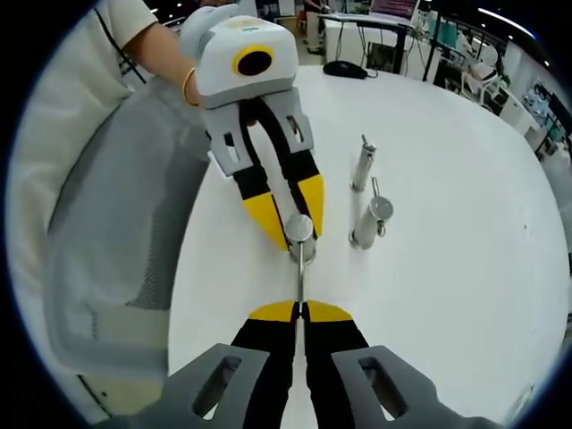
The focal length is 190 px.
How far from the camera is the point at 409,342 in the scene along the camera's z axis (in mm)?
130

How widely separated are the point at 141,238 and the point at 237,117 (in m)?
0.218

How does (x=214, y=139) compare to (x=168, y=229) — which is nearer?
(x=214, y=139)

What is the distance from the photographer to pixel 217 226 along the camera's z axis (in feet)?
0.664

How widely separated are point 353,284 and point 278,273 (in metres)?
0.072

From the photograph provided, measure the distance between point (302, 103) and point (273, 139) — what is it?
0.207 meters

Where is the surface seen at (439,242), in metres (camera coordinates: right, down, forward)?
(0.166, 0.028, 0.170)

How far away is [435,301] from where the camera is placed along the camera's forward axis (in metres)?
0.143

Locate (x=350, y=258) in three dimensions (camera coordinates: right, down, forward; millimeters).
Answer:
(54, 39, 175)

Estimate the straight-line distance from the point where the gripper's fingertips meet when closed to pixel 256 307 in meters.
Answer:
0.059

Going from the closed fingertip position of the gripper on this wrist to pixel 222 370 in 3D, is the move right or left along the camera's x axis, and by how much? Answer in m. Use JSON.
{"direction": "left", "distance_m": 0.028}

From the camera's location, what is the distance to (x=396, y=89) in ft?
1.064

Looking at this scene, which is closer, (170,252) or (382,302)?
(382,302)

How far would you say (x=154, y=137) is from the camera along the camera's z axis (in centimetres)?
20.3

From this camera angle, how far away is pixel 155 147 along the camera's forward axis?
0.685 ft

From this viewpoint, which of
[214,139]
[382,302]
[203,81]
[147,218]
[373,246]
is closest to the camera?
[203,81]

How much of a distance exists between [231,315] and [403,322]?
168 mm

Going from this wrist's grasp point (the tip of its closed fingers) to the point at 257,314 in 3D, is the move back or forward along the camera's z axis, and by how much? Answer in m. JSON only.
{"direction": "back", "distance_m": 0.040}

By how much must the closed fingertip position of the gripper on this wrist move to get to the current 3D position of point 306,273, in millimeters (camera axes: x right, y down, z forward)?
(6, -9, 47)

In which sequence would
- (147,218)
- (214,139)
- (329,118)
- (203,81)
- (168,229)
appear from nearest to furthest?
(203,81) → (214,139) → (147,218) → (168,229) → (329,118)

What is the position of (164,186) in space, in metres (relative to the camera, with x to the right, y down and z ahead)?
(-0.196, -0.048, 0.235)

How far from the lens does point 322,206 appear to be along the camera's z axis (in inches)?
5.63

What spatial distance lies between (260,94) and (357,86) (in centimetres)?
32.5

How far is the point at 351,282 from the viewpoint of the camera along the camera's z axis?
0.542 ft

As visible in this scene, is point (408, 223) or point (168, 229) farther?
point (168, 229)

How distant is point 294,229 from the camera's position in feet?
0.407

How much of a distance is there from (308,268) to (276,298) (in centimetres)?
4.2
